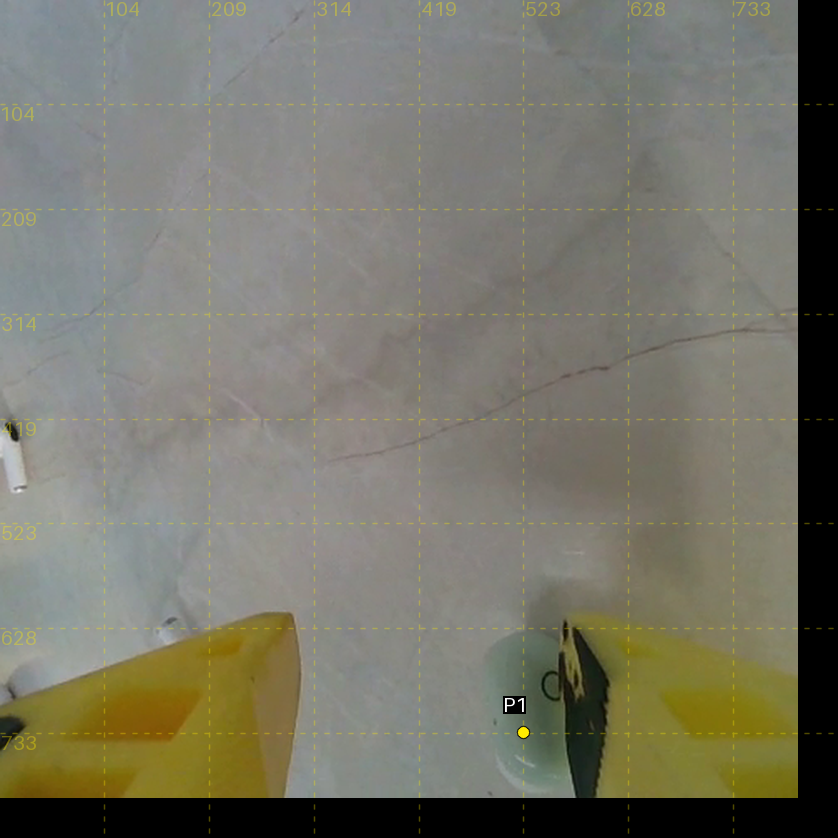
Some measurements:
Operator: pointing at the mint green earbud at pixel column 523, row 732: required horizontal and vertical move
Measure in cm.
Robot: Right 1.5 centimeters; down 1.9 centimeters.
